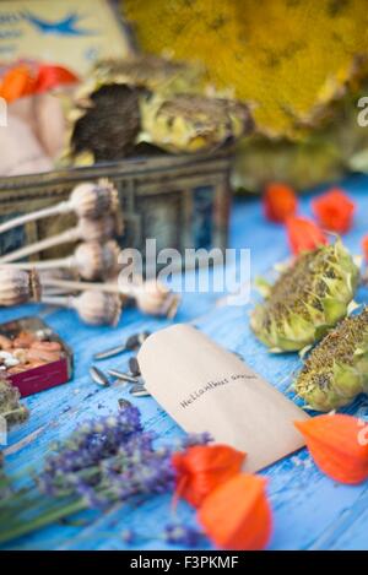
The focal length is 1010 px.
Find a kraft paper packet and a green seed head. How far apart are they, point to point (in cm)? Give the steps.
Kraft paper packet: at (218, 395), depth ≈ 51.6 cm
Green seed head: at (307, 299), depth ≈ 56.1 cm
Offset in the image plane ≈ 7.0 cm
Depth offset = 56.1 − 51.6 = 4.5 cm
Straight-line distance = √(offset in the image plane² + depth offset²) = √(7.0² + 4.5²) = 8.3 cm
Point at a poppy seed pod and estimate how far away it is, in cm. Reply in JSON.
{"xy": [91, 307], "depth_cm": 61.2}
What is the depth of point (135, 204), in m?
0.664
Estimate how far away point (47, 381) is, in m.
0.556
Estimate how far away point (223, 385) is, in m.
0.524
